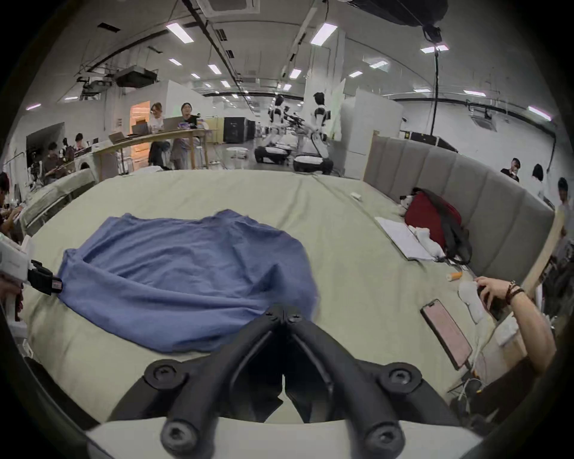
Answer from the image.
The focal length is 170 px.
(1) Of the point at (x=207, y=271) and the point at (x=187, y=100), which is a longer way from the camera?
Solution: the point at (x=187, y=100)
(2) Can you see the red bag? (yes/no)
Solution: yes
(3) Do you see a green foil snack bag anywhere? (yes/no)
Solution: no
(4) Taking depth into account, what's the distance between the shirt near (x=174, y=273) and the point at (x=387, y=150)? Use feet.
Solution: around 3.7 feet
